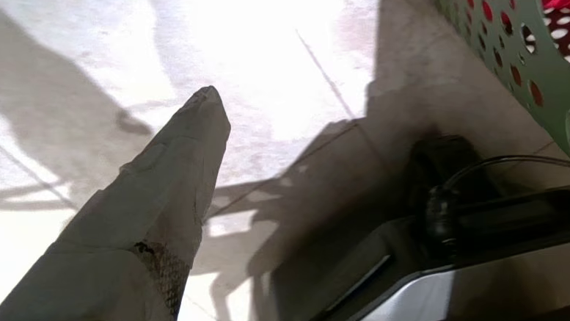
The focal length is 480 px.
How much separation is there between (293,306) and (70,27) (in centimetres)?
36.4

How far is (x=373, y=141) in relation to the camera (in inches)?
24.42

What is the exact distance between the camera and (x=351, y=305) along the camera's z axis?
1.490 feet

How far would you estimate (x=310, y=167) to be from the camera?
62.3cm

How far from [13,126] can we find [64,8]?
142 mm

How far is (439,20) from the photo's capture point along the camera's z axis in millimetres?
553

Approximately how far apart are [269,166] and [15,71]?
0.284 m

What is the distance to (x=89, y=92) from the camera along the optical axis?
53.7 centimetres

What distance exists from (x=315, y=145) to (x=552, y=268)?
30.8 cm

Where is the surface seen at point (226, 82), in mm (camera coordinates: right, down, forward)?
(-64, -89, 554)

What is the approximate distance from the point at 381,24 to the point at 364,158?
17.7 cm

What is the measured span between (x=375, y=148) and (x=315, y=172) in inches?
3.36

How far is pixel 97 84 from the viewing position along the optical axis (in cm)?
53.4

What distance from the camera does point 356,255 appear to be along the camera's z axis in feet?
1.570

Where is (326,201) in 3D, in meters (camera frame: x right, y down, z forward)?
(0.059, 0.055, 0.657)

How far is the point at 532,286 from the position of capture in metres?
0.435

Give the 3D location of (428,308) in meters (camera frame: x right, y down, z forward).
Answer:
(0.132, 0.136, 0.429)

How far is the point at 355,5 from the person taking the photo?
53.0 centimetres
